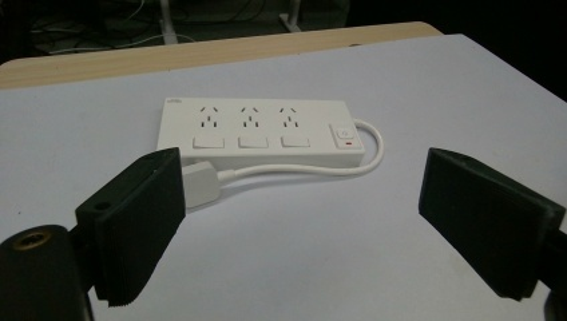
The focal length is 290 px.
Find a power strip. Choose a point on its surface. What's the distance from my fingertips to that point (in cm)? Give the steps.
Where the fingertips would meet: pixel (309, 165), depth ≈ 11.2 cm
Power strip: pixel (233, 133), depth ≈ 30.0 cm
Forward = object depth - fingertip depth = 30.0 - 11.2 = 18.8 cm
Right of the fingertips ≈ -6.2 cm
Down from the fingertips ≈ -3.1 cm
Total distance = √(forward² + right² + down²) = √(18.8² + (-6.2)² + (-3.1)²) = 20.0 cm
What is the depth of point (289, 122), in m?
0.322
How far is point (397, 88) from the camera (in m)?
0.434
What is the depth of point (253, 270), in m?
0.239
